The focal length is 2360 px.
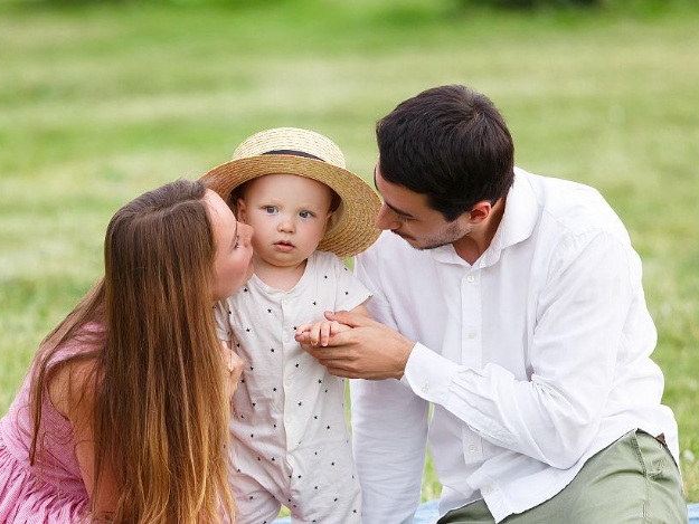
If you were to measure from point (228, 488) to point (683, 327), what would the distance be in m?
7.47

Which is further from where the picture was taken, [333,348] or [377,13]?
[377,13]

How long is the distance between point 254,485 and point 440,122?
1439mm

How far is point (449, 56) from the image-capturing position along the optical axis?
3644 centimetres

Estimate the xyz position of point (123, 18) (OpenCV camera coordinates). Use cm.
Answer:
(-463, -500, 4842)

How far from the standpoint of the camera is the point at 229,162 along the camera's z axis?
6686 mm

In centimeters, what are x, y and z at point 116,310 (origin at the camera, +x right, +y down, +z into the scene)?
(-62, 13, 625)

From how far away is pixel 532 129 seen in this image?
2612cm

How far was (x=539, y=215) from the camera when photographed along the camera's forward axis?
270 inches

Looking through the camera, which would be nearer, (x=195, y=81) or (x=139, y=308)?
(x=139, y=308)

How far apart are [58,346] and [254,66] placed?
29607mm

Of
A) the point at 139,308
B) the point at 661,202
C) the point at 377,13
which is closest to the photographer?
the point at 139,308

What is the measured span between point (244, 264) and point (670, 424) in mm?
1465

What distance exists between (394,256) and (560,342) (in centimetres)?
94

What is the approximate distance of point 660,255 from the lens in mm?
16838

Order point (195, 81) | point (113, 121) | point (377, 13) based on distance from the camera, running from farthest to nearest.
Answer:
point (377, 13) → point (195, 81) → point (113, 121)

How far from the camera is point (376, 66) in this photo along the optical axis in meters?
35.1

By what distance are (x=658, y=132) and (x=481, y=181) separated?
746 inches

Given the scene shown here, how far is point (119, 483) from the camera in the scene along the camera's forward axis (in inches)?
253

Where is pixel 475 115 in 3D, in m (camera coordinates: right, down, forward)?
(0.35, -0.40, 6.51)

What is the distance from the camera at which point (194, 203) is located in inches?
247

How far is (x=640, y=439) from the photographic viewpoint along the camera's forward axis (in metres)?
6.84

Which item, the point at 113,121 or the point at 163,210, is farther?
the point at 113,121
